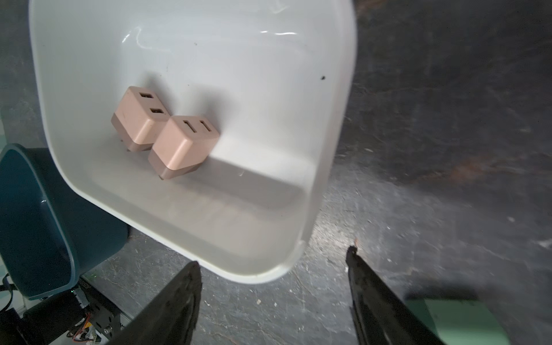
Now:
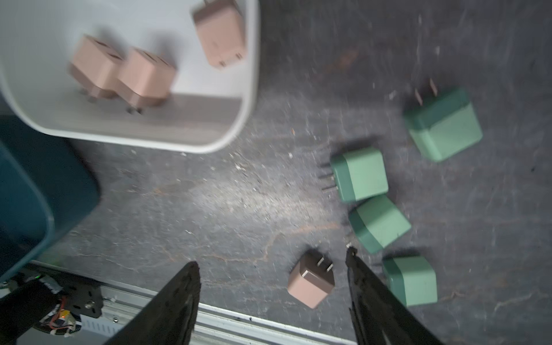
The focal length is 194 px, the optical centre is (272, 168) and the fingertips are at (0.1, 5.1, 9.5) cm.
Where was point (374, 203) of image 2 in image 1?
out of view
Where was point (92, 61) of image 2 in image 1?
[132, 115]
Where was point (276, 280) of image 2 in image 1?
out of view
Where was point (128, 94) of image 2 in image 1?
[159, 163]
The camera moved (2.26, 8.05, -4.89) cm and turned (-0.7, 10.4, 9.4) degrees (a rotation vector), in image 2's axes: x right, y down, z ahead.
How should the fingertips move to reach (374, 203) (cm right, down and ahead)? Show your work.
In image 1: out of view, so can't triangulate
Estimated depth ≈ 20.2 cm
Right of the camera ≈ 10.7 cm
Down from the camera ≈ 3.4 cm
From the fingertips = (right, down, depth) − fingertips = (10.7, 3.4, 20.2) − (0.1, 5.1, 9.5) = (10.6, -1.7, 10.7) cm
Between the fingers? no
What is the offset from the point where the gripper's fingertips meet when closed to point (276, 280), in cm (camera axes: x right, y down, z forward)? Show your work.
In image 1: out of view, so can't triangulate
Estimated depth ≈ 26.4 cm
Right of the camera ≈ 0.6 cm
Down from the camera ≈ 14.2 cm
From the fingertips = (right, down, depth) − fingertips = (0.6, 14.2, 26.4) − (0.1, 5.1, 9.5) = (0.5, 9.1, 16.9) cm
Between the fingers? no
